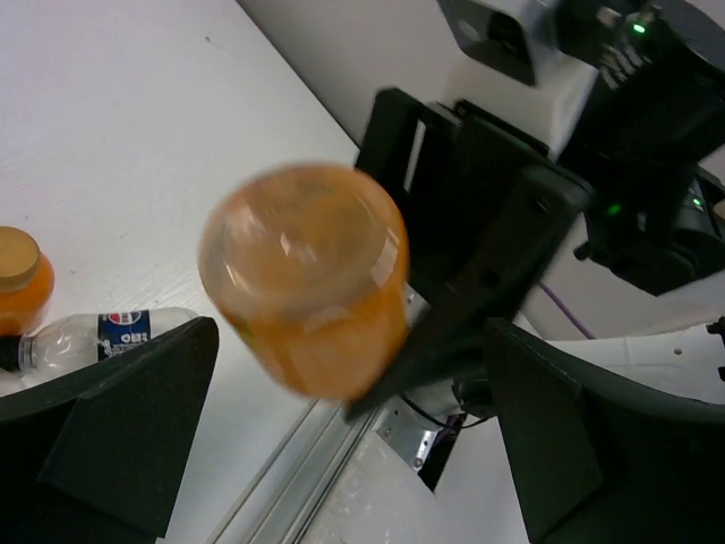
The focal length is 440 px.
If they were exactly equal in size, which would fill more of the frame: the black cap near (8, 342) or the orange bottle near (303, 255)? The orange bottle.
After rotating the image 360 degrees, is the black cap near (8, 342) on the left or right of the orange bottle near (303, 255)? Left.
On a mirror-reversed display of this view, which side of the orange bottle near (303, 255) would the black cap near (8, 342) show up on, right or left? Right.
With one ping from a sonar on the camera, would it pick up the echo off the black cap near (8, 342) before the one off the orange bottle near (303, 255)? No.
